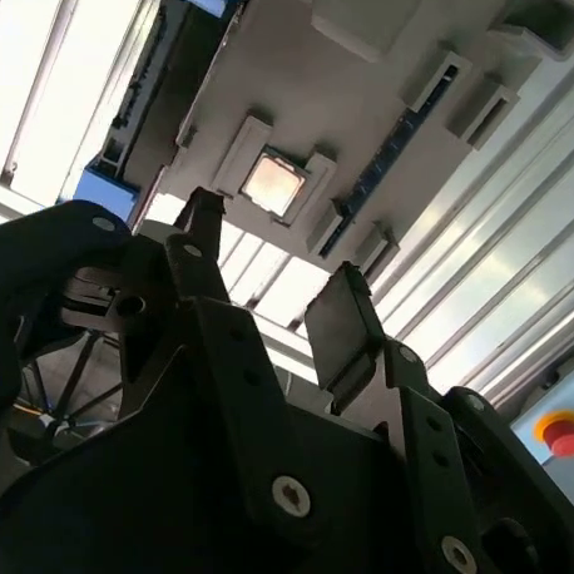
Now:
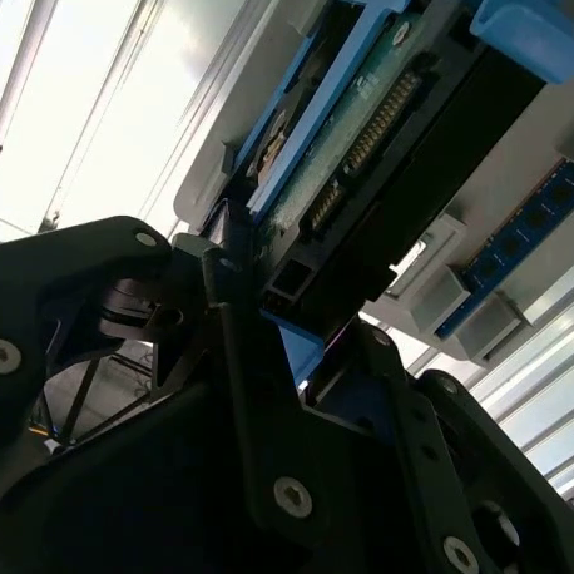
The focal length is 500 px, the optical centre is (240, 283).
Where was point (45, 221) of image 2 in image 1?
[5, 171]
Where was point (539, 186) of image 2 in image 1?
[392, 129]
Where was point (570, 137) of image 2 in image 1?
[409, 88]
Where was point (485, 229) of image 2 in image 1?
[355, 167]
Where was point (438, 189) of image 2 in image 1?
[182, 84]
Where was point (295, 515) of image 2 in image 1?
on the gripper
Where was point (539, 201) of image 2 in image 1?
[390, 140]
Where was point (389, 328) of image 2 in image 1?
[293, 258]
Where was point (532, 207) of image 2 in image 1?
[386, 146]
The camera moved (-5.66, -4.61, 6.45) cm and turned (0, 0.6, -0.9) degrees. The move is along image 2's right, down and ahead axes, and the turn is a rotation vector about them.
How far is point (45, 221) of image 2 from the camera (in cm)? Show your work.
Same point in image 1: (5, 171)
Lens distortion: small
Corrected for the turn = (5, 171) rotated by (0, -0.6, 0.9) degrees = (0, 167)
Shift in y = 167 - 221 = -54 px
Pixels from centre = 167 - 283 = -116 px
Depth = (focal length * move down - pixels from centre * move ahead) / shift = (500 * (-4.61) - (-116) * 6.45) / (-54) = (-2305 - (-748.2)) / (-54) = -1556.8 / (-54) = 28.8 cm
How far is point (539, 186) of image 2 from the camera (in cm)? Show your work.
Same point in image 1: (392, 129)
Lens distortion: small
Corrected for the turn = (392, 129) rotated by (0, -0.6, 0.9) degrees = (389, 132)
Shift in x = 389 - 539 = -150 px
Pixels from centre = 389 - 240 = 149 px
Depth = (focal length * move right - pixels from centre * move ahead) / shift = (500 * (-5.66) - 149 * 6.45) / (-150) = (-2830 - 961.05) / (-150) = -3791.05 / (-150) = 25.3 cm
